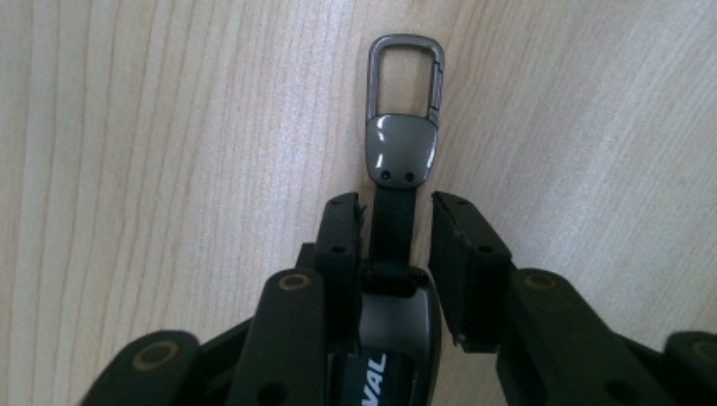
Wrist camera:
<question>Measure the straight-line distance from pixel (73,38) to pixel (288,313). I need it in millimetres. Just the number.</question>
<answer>110</answer>
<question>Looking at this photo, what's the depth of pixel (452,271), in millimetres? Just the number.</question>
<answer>82</answer>
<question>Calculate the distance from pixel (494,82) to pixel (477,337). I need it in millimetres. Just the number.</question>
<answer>72</answer>
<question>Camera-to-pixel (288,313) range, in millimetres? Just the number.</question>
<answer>62</answer>
